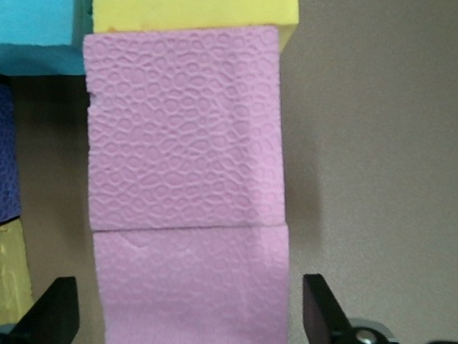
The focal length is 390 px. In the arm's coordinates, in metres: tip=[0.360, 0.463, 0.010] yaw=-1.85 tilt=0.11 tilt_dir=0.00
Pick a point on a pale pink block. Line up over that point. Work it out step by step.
Pale pink block: pixel (195, 297)
Where the gripper would land: (191, 280)
Offset right in the image ~ 0.006 m
Offset up in the image ~ 0.011 m (as if seen from straight overhead; perspective puts the point's pixel below the landing spot)
Image right, in the arm's axes = (cos(yaw), sin(yaw)) = (cos(-1.85), sin(-1.85)) = (-0.276, -0.961)
Image up, in the arm's axes = (-sin(yaw), cos(yaw)) = (0.961, -0.276)
Move = offset right * image right + offset up * image up = 0.006 * (-0.276, -0.961) + 0.011 * (0.961, -0.276) = (0.009, -0.009) m
Target = tip + move = (0.360, 0.463) + (0.009, -0.009) = (0.369, 0.454) m
Distance to move = sqrt(0.009**2 + (-0.009)**2) = 0.013 m
Lined up before the move (within 0.02 m)? 0.013 < 0.02, so yes
